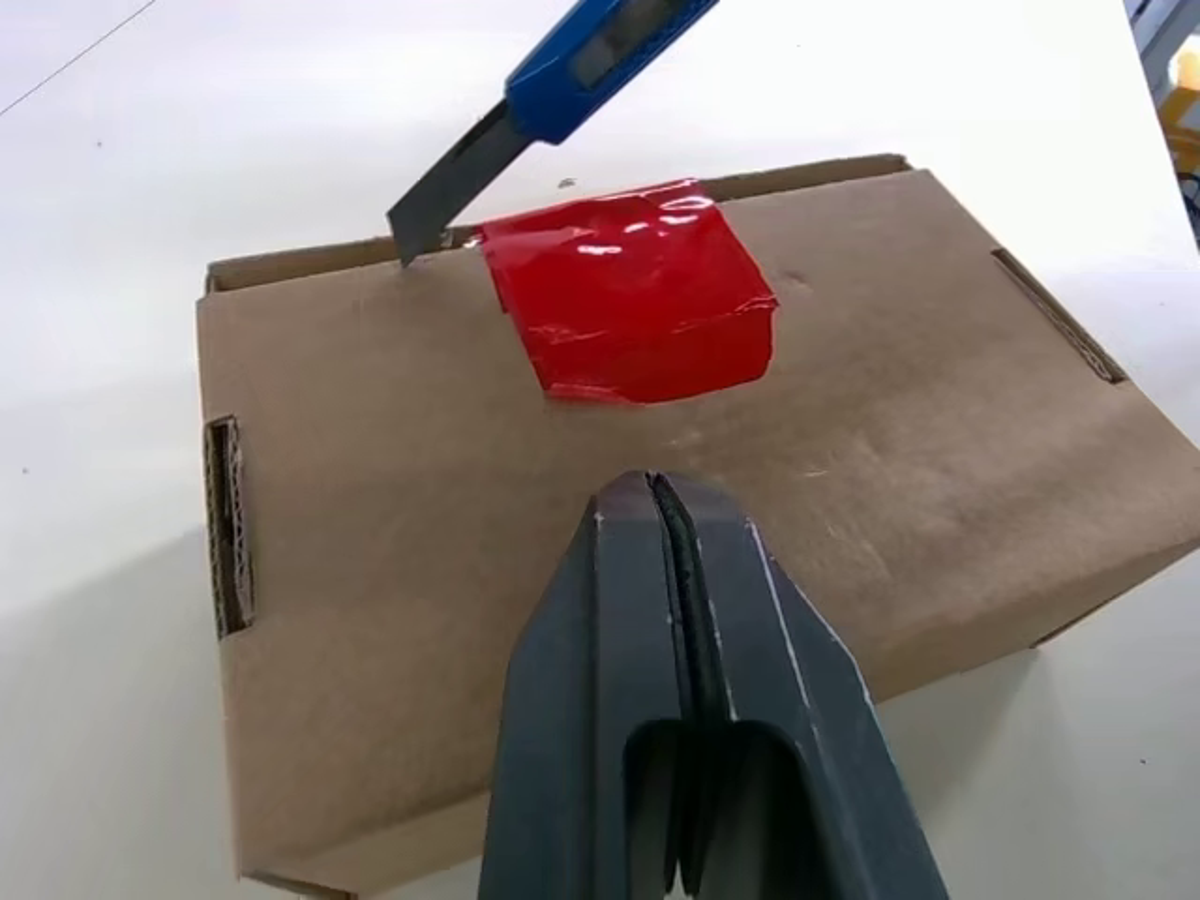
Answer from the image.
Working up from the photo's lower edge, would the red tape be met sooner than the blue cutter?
yes
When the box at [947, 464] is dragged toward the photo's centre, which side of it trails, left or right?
right
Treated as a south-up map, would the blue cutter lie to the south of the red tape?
yes
